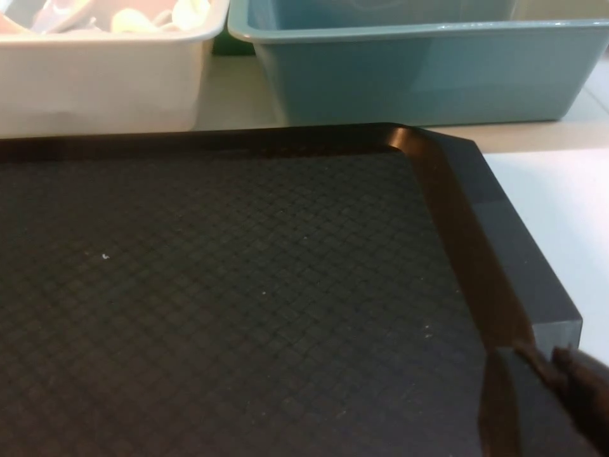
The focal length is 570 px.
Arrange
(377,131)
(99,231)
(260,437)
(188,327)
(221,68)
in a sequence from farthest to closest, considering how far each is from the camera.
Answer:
(221,68) > (377,131) > (99,231) > (188,327) > (260,437)

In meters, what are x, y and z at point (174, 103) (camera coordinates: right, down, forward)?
(-0.101, -0.097, 0.453)

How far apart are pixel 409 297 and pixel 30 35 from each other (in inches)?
12.30

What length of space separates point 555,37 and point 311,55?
173 mm

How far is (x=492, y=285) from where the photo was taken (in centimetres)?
29.1

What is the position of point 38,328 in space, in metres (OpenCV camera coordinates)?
(-0.139, 0.052, 0.306)

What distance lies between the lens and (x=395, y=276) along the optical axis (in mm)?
326

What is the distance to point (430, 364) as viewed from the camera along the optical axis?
27.6cm

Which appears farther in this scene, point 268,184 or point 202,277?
point 268,184

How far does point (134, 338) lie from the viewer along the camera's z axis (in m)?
0.297

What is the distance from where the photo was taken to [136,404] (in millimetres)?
265

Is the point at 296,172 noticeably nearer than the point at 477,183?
No

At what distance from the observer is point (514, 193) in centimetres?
39.6

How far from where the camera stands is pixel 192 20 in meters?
0.544

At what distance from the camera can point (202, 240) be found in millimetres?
359

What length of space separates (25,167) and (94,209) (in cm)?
8.8

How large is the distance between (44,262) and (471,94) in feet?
1.072

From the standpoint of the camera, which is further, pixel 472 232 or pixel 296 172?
pixel 296 172

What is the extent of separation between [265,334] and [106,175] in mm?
201

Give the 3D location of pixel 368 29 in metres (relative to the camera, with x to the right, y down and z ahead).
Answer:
(0.044, -0.138, 0.402)

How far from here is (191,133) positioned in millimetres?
449

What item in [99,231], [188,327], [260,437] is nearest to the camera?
[260,437]

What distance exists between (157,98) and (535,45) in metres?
0.281
